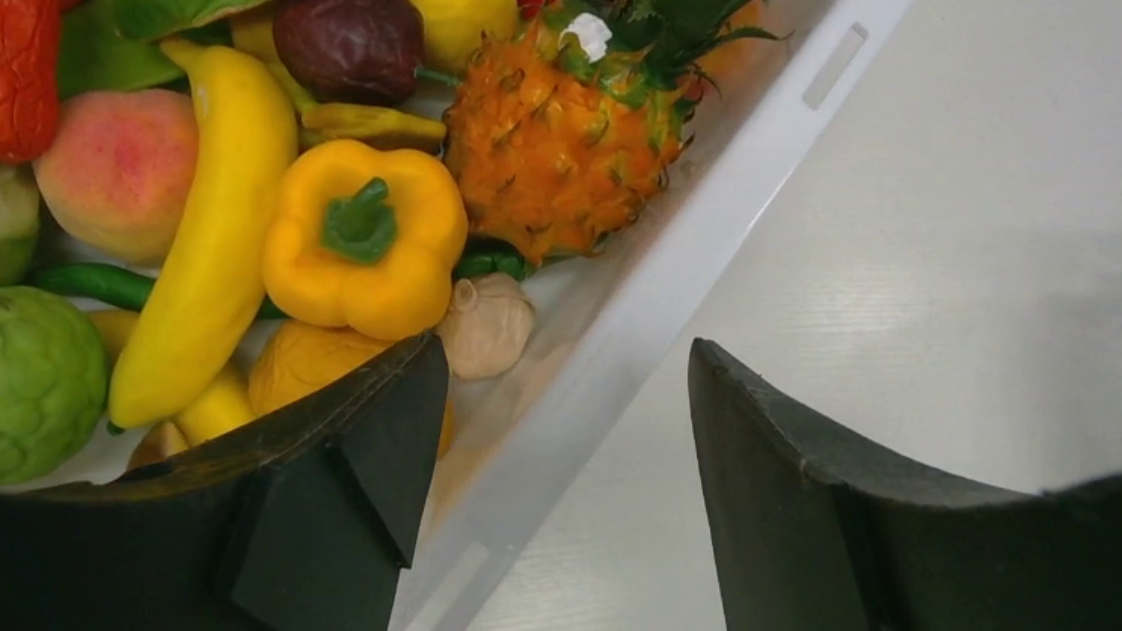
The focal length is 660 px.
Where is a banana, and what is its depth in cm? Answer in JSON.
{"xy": [214, 240], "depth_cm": 23.6}
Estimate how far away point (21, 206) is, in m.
0.252
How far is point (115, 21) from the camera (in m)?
0.252
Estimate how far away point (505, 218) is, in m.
0.265
